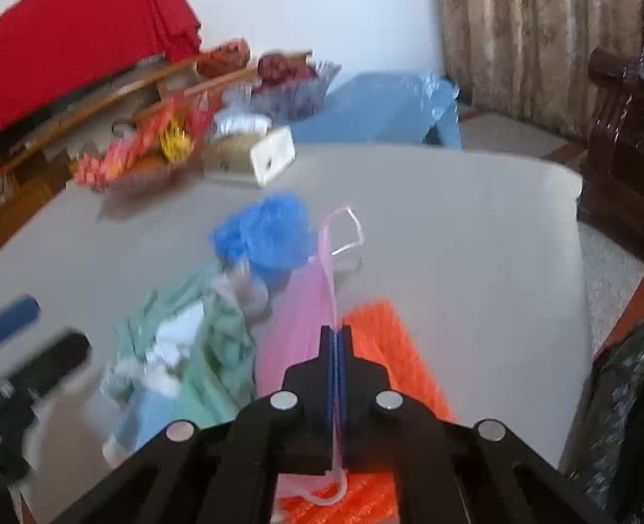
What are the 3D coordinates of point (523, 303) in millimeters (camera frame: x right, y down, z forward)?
(148, 31, 209)

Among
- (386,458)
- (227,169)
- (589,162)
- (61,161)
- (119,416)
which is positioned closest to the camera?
(386,458)

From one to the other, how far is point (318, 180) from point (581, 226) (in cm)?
104.7

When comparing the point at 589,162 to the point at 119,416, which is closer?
the point at 119,416

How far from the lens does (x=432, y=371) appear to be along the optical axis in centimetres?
19.2

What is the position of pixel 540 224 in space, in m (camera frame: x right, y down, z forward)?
(0.209, -0.036, 0.264)

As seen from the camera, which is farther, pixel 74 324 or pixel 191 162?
pixel 191 162

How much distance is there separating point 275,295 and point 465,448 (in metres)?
0.211

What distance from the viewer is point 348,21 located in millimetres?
1627

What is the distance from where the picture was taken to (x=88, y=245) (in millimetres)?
447

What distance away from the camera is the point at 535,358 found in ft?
0.574

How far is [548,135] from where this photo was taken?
4.743 ft

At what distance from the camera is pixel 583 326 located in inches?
7.04

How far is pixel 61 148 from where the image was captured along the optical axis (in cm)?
127.0

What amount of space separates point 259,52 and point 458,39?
1366 millimetres

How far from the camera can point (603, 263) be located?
758mm

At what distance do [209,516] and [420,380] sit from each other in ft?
0.490

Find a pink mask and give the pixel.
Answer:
(301, 329)
